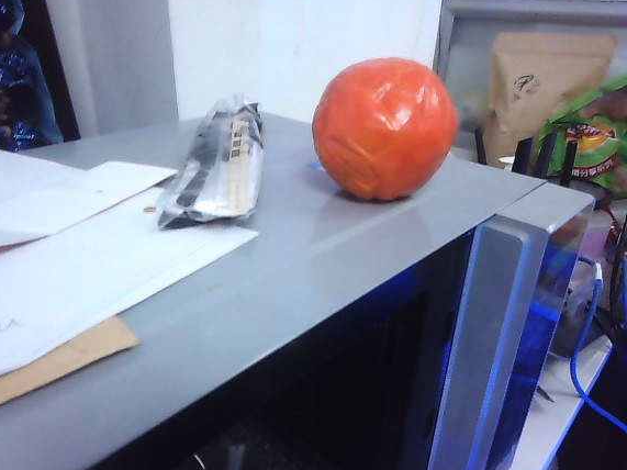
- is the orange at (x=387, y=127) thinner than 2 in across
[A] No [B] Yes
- [A]
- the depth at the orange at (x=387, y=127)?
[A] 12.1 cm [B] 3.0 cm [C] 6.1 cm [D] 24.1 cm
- [D]
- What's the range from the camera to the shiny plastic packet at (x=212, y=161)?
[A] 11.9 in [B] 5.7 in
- [A]
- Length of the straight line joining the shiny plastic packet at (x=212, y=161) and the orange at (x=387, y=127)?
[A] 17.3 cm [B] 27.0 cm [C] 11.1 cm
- [C]
